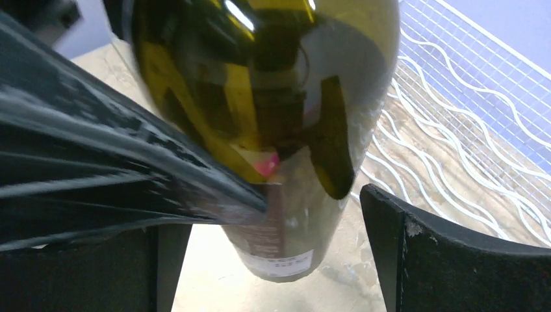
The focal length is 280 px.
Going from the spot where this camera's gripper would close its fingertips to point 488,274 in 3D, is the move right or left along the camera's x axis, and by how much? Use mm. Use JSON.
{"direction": "right", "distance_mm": 45}

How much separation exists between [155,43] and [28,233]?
5.3cm

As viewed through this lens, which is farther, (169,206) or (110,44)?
(110,44)

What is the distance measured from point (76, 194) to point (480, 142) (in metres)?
0.479

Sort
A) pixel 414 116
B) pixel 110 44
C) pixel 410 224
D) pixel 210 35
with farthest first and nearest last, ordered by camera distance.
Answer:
pixel 110 44 > pixel 414 116 > pixel 410 224 > pixel 210 35

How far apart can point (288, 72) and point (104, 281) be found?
0.071 m

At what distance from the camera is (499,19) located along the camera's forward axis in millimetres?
345

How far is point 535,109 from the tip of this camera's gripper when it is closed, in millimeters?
310

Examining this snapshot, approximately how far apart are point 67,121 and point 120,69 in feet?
1.706

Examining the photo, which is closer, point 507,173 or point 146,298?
point 146,298

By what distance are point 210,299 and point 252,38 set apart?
31.9 cm

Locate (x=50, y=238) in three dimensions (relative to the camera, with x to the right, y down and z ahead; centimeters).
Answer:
(-5.5, 1.9, 6.7)

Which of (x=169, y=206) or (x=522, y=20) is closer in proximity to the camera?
(x=169, y=206)

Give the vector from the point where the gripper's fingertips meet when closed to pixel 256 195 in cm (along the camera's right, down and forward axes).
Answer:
(-0.5, -0.5, -6.9)

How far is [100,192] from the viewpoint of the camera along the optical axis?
6.4 cm

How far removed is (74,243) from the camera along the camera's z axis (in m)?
0.072

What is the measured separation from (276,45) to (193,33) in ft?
0.062

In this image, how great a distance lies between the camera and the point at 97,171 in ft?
0.195

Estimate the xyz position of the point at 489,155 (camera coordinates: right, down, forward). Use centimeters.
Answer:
(29.6, -0.7, 39.5)

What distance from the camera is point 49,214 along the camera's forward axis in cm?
6.4

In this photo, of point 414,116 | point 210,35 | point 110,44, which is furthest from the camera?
point 110,44

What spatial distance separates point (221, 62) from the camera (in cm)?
6.4

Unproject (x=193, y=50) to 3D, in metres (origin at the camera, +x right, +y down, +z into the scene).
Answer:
(-0.020, -0.025, 0.064)

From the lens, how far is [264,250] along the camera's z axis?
0.126 meters

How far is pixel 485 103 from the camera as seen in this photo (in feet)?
1.091

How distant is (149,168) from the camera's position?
0.199 ft

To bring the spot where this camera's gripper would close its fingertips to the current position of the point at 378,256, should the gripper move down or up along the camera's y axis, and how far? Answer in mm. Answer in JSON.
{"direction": "down", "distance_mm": 27}
